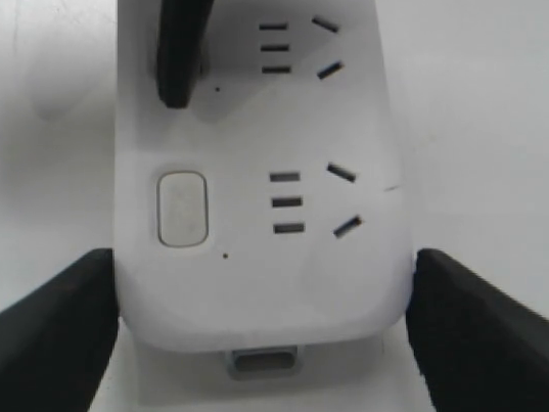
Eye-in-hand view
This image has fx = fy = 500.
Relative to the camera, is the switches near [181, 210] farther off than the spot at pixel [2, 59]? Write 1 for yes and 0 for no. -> 0
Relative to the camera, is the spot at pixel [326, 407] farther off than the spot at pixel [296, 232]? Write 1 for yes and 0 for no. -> 1
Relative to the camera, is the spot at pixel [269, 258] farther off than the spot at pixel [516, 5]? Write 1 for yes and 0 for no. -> 0
